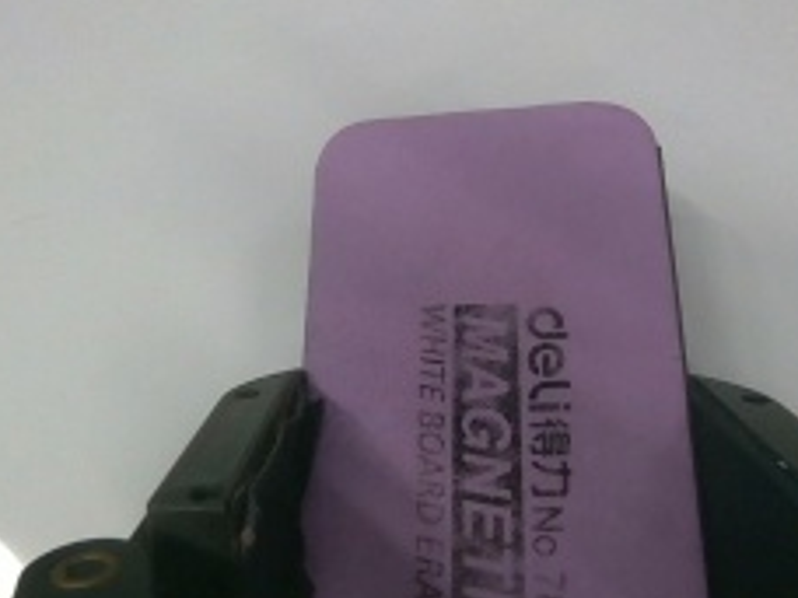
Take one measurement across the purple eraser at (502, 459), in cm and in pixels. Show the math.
Actual span: about 4.1 cm
Endpoints: (316, 459), (691, 459)
Span in the image = 691 - 316 = 375 px
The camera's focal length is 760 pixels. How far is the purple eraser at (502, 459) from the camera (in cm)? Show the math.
Depth = focal length * actual span / span in the image = 760 * 4.1 / 375 = 8.3 cm
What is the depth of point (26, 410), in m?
0.140
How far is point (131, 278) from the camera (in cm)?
14.6
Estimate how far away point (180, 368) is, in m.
0.138
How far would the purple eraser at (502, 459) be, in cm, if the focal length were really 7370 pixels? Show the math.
Depth = focal length * actual span / span in the image = 7370 * 4.1 / 375 = 80.6 cm
